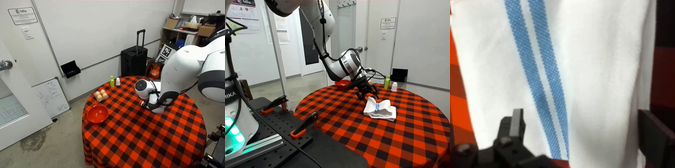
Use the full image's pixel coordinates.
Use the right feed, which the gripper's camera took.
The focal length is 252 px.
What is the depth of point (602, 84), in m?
0.161
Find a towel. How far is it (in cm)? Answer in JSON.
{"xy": [565, 69], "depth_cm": 18.2}
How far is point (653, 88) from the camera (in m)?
0.177
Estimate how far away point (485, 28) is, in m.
0.195
